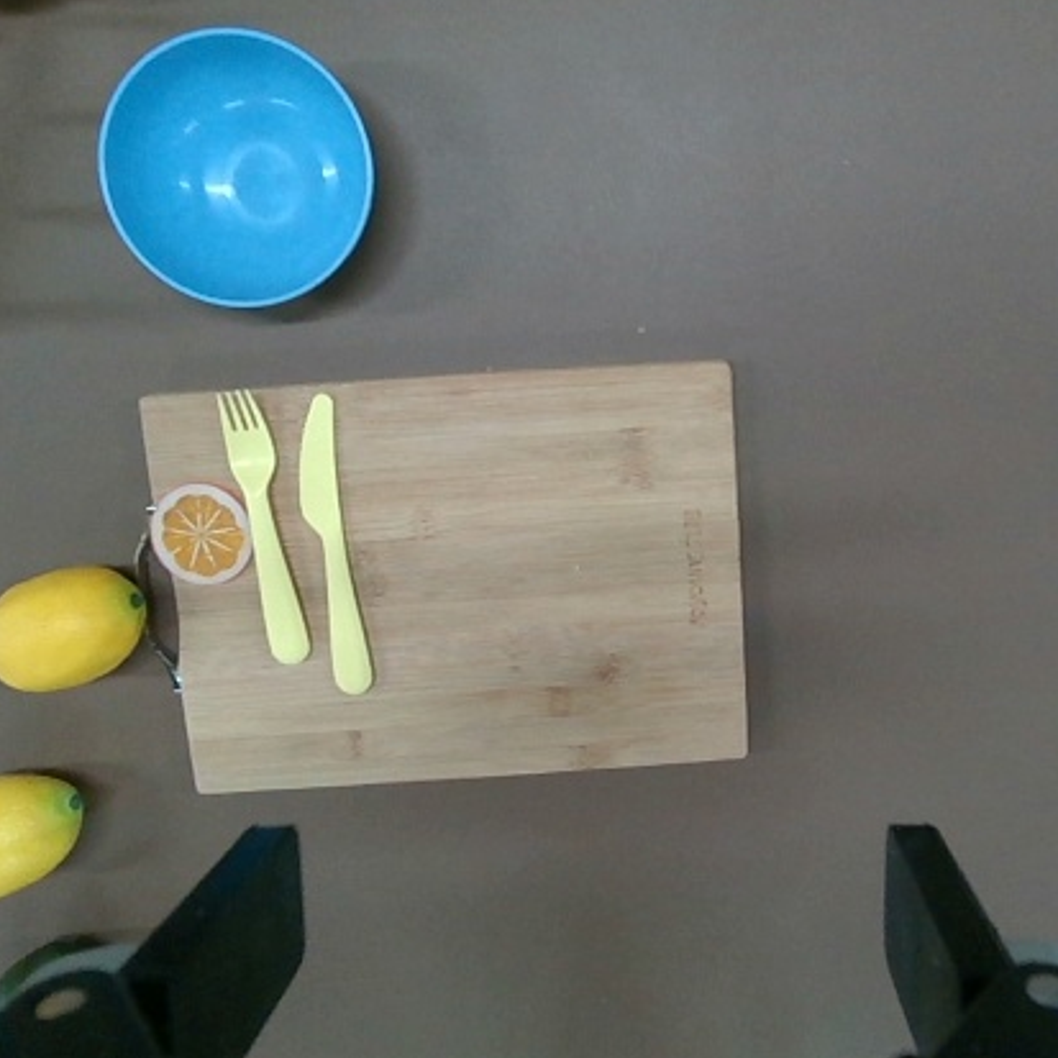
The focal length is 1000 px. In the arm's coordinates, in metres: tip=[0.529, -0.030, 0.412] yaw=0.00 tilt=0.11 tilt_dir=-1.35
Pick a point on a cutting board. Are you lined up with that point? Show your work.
Cutting board: at (544, 536)
Going straight down, the gripper lands at: (622, 443)
Gap right in the image ≈ -0.046 m
Gap up in the image ≈ -0.053 m
Image right, in the arm's axes = (cos(yaw), sin(yaw)) = (cos(0.00), sin(0.00)) = (1.000, 0.000)
Image up, in the arm's axes = (-sin(yaw), cos(yaw)) = (0.000, 1.000)
Move = gap right × image right + gap up × image up = -0.046 × (1.000, 0.000) + (-0.053) × (0.000, 1.000) = (-0.046, -0.053) m
New position = tip + move = (0.529, -0.030) + (-0.046, -0.053) = (0.483, -0.083) m
Distance to move = √((-0.046)² + (-0.053)²) = 0.070 m
Lined up (within 0.02 m)? 0.070 ≥ 0.02, so no
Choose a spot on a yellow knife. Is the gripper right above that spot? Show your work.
Yellow knife: at (318, 462)
Going straight down, the gripper lands at: (622, 443)
Gap right in the image ≈ -0.171 m
Gap up in the image ≈ -0.005 m
Image right, in the arm's axes = (cos(yaw), sin(yaw)) = (cos(0.00), sin(0.00)) = (1.000, 0.000)
Image up, in the arm's axes = (-sin(yaw), cos(yaw)) = (0.000, 1.000)
Move = gap right × image right + gap up × image up = -0.171 × (1.000, 0.000) + (-0.005) × (0.000, 1.000) = (-0.171, -0.005) m
New position = tip + move = (0.529, -0.030) + (-0.171, -0.005) = (0.358, -0.035) m
Distance to move = √((-0.171)² + (-0.005)²) = 0.171 m
Lined up (within 0.02 m)? 0.171 ≥ 0.02, so no
